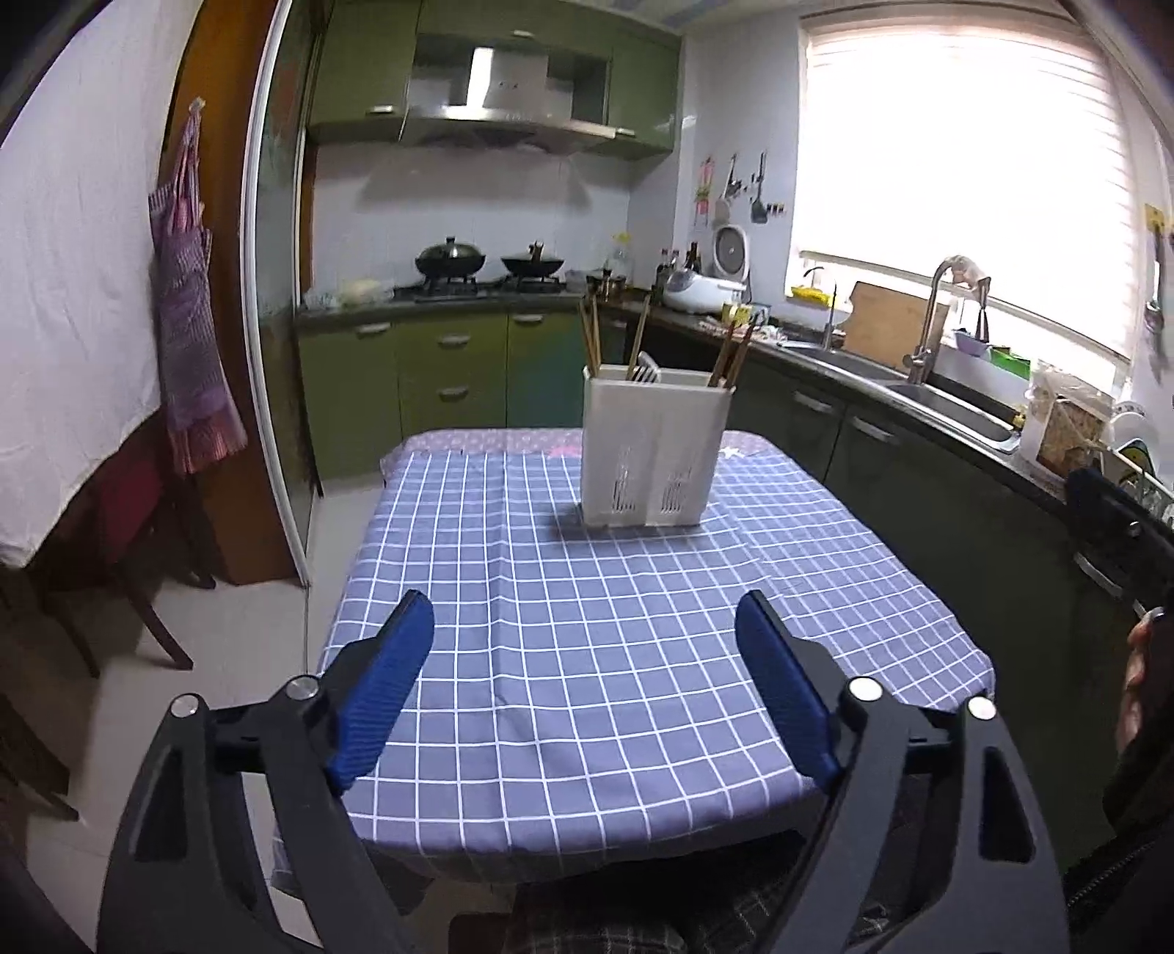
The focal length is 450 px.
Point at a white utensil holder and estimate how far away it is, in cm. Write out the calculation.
Pixel: (650, 439)
Opposite edges: (583, 444), (719, 448)
Apparent span = sqrt((719 - 583)^2 + (448 - 444)^2) = 136 px
Actual span: about 13.8 cm
Distance from the camera = focal length * actual span / apparent span = 450 * 13.8 / 136 = 45.7 cm
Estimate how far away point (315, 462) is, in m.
1.707
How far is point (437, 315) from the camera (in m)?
1.645
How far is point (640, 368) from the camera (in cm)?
45.1
